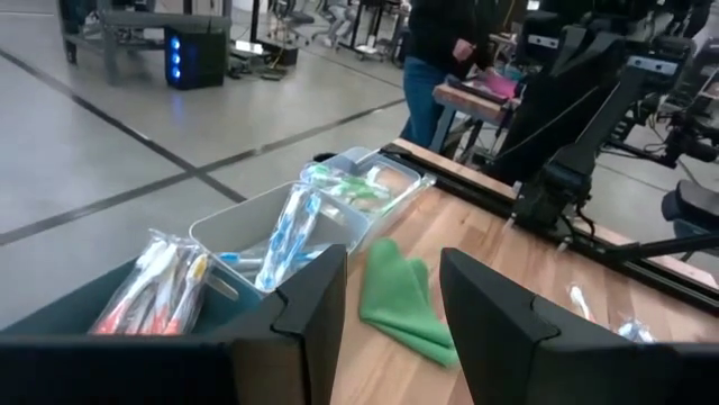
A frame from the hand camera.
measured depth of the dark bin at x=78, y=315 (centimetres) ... 30.1
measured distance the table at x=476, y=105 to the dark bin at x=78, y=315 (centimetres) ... 165.8
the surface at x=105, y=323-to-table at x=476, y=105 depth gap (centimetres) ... 136.6
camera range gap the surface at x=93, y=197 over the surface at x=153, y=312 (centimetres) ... 149.9
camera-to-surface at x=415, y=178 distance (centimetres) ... 66.3
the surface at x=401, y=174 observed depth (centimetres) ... 69.3
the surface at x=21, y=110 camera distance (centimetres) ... 235.3
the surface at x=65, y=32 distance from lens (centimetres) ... 298.5
